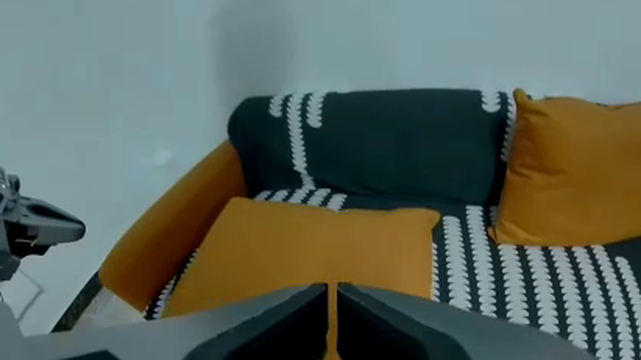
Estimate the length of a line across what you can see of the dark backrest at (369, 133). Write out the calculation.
True span ≈ 29.4 cm
Edges: (367, 194), (372, 90)
Span in pixels = √((372 - 367)² + (194 - 90)²) = 104 px
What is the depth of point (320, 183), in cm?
73.0
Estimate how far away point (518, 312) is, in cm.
32.7
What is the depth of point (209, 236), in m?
0.500
